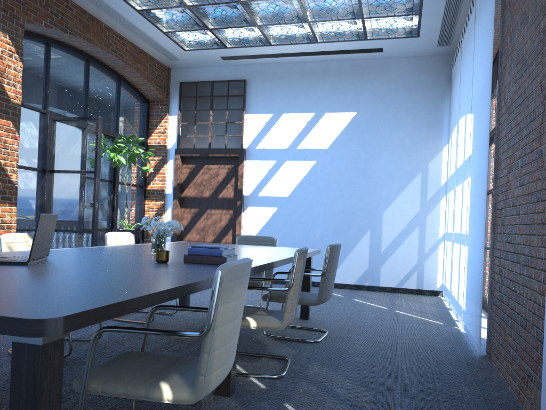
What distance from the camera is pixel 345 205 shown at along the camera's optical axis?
324 inches

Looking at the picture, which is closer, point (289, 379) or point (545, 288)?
point (545, 288)

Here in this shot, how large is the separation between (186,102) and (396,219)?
4.47m

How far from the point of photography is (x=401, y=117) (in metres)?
8.01

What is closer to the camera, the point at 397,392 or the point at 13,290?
the point at 13,290

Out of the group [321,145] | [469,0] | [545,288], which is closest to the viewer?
[545,288]

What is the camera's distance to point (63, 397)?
2.82 meters

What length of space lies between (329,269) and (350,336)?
2.66ft

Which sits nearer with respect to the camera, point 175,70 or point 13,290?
point 13,290

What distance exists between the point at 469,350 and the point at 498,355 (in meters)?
0.66

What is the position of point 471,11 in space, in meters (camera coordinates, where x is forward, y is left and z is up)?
(5.74, -2.41, 2.58)

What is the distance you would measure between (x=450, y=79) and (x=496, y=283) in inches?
196

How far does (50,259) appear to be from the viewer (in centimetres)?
291

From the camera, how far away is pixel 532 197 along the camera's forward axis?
9.60ft

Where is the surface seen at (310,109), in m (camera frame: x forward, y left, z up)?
(8.43, -0.66, 2.04)

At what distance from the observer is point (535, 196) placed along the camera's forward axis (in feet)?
9.41

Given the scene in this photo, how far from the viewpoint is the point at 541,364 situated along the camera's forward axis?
261 centimetres

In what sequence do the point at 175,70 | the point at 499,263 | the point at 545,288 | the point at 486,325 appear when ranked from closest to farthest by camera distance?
the point at 545,288, the point at 499,263, the point at 486,325, the point at 175,70

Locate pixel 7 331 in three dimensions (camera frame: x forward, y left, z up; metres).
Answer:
(1.28, 0.72, -0.29)

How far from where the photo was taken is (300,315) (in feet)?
17.9

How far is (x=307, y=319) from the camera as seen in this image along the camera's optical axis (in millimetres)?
5437

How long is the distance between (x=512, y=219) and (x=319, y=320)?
2.61 m

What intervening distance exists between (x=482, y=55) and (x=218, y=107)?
5.23m
